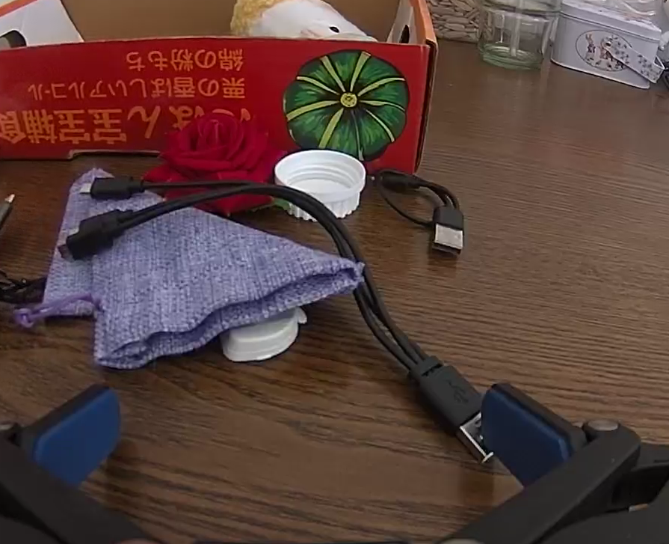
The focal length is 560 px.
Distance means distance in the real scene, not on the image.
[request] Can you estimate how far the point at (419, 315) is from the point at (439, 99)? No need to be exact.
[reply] roughly 229 mm
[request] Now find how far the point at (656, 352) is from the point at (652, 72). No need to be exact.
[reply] roughly 380 mm
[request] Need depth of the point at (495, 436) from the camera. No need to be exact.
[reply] roughly 123 mm
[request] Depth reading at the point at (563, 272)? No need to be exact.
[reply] roughly 226 mm
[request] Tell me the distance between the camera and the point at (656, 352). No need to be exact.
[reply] roughly 189 mm
